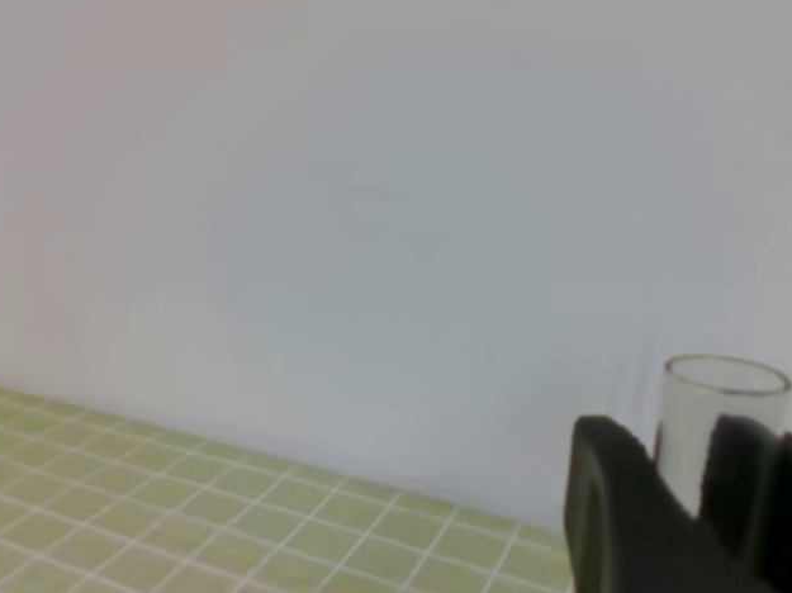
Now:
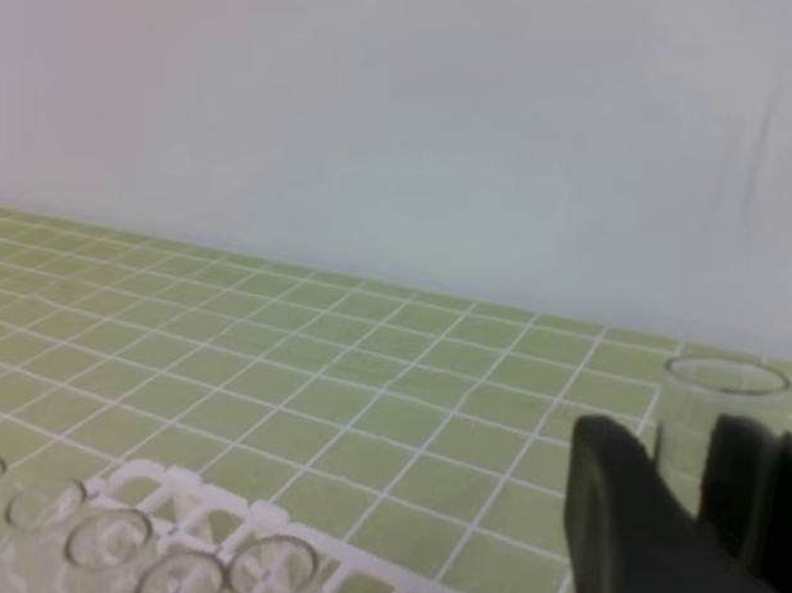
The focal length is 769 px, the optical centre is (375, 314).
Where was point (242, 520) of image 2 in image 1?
out of view
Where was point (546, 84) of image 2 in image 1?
[461, 307]
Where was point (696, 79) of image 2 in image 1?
[588, 317]
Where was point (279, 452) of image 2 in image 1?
out of view
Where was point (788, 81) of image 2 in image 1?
[666, 326]
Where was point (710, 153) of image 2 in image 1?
[603, 379]
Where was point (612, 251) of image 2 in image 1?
[522, 455]
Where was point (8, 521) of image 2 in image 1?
out of view
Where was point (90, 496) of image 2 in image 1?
out of view
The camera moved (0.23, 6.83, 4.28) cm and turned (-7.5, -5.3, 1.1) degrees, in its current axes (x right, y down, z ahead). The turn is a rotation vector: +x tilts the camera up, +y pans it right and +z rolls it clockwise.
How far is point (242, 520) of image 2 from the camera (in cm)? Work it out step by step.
In image 1: out of view, so can't triangulate
Depth ≈ 35.9 cm
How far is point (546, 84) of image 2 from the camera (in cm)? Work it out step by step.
In image 1: (461, 307)
Lens distortion: small
Corrected for the turn = (461, 307) rotated by (7.5, 5.3, -1.1) degrees = (534, 202)
Disparity in y = 202 - 84 = 118 px
Pixels from centre = 202 - 314 = -112 px
Depth = (focal length * move down - pixels from centre * move ahead) / disparity = (769 * 6.83 - (-112) * 4.28) / 118 = (5252.27 - (-479.36)) / 118 = 5731.63 / 118 = 48.6 cm
